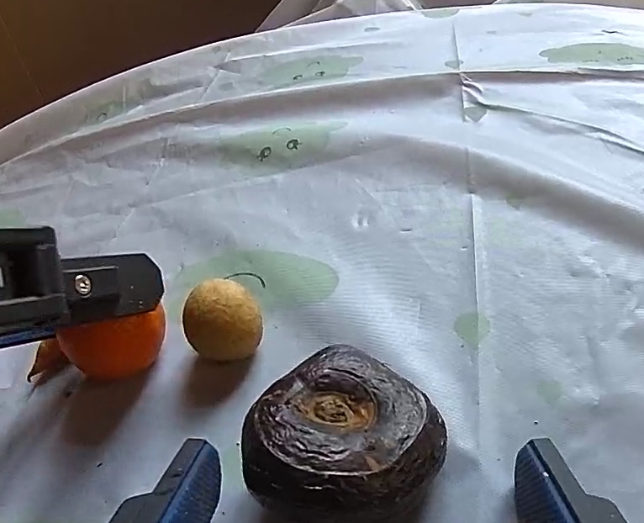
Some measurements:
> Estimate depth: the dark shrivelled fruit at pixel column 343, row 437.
105 mm
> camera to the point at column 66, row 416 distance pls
164 mm
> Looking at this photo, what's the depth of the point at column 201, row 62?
370 mm
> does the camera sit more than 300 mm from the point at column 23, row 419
no
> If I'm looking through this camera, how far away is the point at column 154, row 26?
1149 mm
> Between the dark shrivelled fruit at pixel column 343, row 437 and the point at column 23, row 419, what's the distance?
137 mm
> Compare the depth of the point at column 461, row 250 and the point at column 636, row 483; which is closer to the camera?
the point at column 636, row 483
